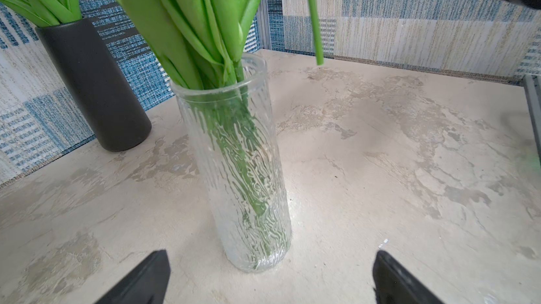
Q1. Give the depth of the black vase relative to the camera. Measure in centimeters.
A1. about 35.4 cm

Q2. Lateral offset, tool tip to the black vase (centimeters)?
A2. 28.3 cm left

Q3. What's the image-vertical offset of the black vase from the gripper's line in the wrist camera (centimeters)?
A3. 1.6 cm up

